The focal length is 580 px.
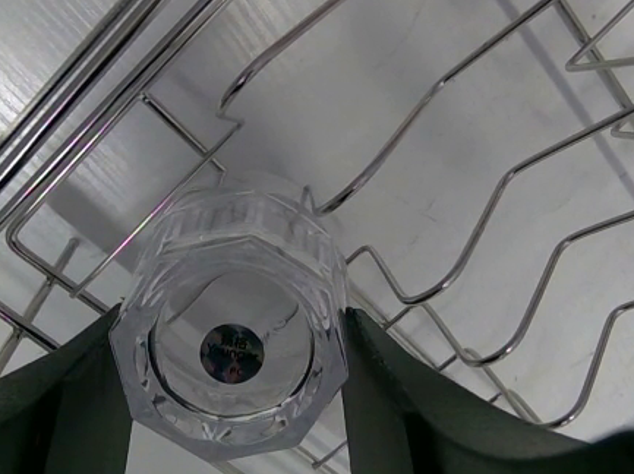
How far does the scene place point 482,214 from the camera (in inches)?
9.14

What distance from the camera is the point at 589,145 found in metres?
0.232

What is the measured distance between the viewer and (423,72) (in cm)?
20.6

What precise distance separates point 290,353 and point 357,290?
9.4 centimetres

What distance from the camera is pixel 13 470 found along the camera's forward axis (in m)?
0.066

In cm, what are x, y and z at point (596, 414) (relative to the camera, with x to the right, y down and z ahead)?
(13.5, 8.7, 28.8)

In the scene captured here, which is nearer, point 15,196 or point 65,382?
point 65,382

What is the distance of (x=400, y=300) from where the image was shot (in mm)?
237

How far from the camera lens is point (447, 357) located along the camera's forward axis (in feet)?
0.833

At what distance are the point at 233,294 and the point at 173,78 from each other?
0.086 meters

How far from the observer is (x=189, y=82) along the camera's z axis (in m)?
0.189

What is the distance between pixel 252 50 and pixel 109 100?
0.165 ft

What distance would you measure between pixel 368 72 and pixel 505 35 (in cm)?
5.0

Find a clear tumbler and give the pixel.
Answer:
[230, 347]

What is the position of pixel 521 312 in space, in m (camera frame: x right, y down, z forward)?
(0.088, 0.033, 0.254)

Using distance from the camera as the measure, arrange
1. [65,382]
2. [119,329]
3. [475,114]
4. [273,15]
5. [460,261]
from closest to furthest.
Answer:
[65,382], [119,329], [273,15], [475,114], [460,261]

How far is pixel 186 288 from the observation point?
0.134m

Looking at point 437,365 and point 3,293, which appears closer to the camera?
point 3,293
